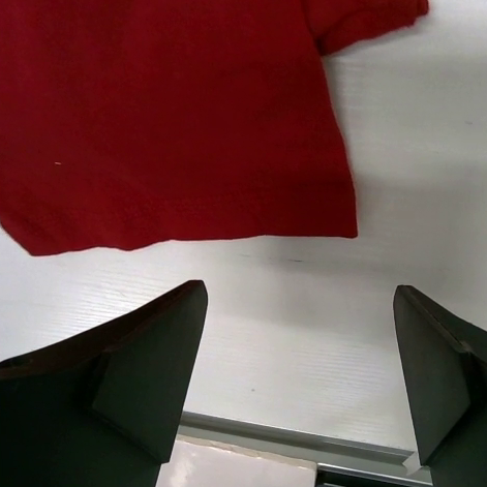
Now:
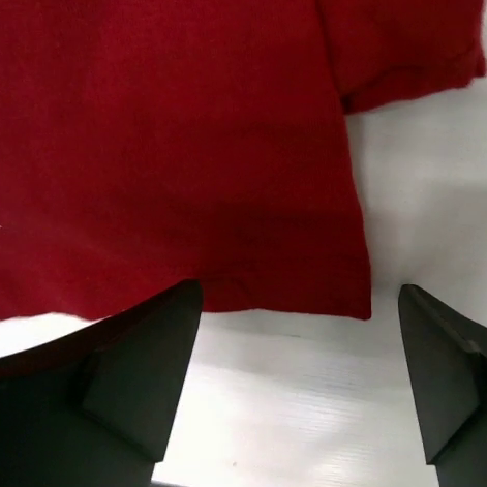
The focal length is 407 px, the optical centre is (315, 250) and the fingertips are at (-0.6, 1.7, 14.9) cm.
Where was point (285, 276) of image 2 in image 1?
[285, 202]
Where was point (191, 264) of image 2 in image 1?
[209, 194]
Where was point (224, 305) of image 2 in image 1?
[238, 232]
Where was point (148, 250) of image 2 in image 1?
[173, 182]
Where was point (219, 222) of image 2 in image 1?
[228, 155]
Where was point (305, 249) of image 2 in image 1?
[299, 176]
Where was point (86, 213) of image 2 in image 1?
[123, 149]
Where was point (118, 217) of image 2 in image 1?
[147, 152]
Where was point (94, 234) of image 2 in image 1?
[129, 167]
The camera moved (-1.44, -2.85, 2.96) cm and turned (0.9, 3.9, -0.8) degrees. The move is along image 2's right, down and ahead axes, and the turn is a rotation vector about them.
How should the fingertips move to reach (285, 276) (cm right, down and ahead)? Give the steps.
Match in image 1: (285, 202)
Lens distortion: small
Without the rotation = (285, 202) rotated by (-0.9, -3.9, 0.8) degrees = (258, 208)
Parallax in y = 208 - 276 = -68 px
Pixels from centre = 208 - 250 = -42 px
Depth = (focal length * move down - pixels from centre * move ahead) / parallax = (407 * (-2.85) - (-42) * 2.96) / (-68) = (-1159.95 - (-124.32)) / (-68) = -1035.63 / (-68) = 15.2 cm
Right of the camera = (x - centre x) * depth / focal length = (285 - 315) * 15.2 / 407 = -1.1 cm
Down from the camera = (y - centre y) * depth / focal length = (276 - 250) * 15.2 / 407 = 1.0 cm
From the fingertips = (right, down, depth) - fingertips = (-1.1, 1.0, 15.2) - (-0.6, 1.7, 14.9) = (-0.5, -0.7, 0.3) cm
Between the fingers? maybe
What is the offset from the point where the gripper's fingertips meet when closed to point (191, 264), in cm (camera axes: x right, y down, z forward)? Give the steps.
Match in image 1: (209, 194)
Lens distortion: small
Without the rotation = (209, 194) rotated by (-0.9, -3.9, 0.8) degrees = (180, 198)
Parallax in y = 198 - 264 = -66 px
Pixels from centre = 198 - 250 = -52 px
Depth = (focal length * move down - pixels from centre * move ahead) / parallax = (407 * (-2.85) - (-52) * 2.96) / (-66) = (-1159.95 - (-153.92)) / (-66) = -1006.03 / (-66) = 15.2 cm
Right of the camera = (x - centre x) * depth / focal length = (191 - 315) * 15.2 / 407 = -4.6 cm
Down from the camera = (y - centre y) * depth / focal length = (264 - 250) * 15.2 / 407 = 0.5 cm
From the fingertips = (right, down, depth) - fingertips = (-4.6, 0.5, 15.2) - (-0.6, 1.7, 14.9) = (-4.0, -1.2, 0.3) cm
Between the fingers? maybe
